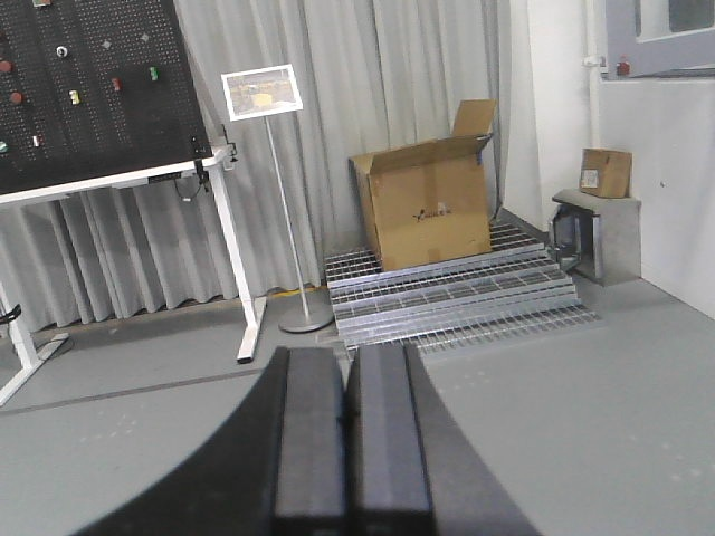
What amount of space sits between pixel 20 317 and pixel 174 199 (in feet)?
2.868

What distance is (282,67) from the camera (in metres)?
2.289

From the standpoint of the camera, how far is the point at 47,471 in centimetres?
178.9

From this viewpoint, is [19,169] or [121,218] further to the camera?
[121,218]

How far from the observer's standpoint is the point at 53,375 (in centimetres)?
248.1

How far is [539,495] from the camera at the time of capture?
1.362m

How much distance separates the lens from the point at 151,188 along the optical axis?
277.1 centimetres

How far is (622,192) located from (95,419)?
2315mm

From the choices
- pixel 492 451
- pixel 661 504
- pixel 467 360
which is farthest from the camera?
pixel 467 360

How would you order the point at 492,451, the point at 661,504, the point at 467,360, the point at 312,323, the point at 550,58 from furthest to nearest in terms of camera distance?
the point at 550,58 → the point at 312,323 → the point at 467,360 → the point at 492,451 → the point at 661,504

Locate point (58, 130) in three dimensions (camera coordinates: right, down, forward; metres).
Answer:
(-1.065, -0.419, 2.059)

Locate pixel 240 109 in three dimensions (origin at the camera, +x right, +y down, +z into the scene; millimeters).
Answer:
(-425, -539, 2236)

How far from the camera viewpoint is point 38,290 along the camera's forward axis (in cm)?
292.1

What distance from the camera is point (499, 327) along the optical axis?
2204 millimetres

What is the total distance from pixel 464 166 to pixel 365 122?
0.750 meters

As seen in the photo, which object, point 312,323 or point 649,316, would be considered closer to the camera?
point 649,316

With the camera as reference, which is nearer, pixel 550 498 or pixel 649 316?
pixel 550 498

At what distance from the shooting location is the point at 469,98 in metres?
2.791

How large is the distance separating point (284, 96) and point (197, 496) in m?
2.298

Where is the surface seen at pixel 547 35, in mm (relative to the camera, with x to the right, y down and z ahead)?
(965, -994, 2657)

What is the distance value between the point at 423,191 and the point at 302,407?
2.273 m

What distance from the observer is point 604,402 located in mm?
1666

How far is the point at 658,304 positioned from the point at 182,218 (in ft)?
7.207
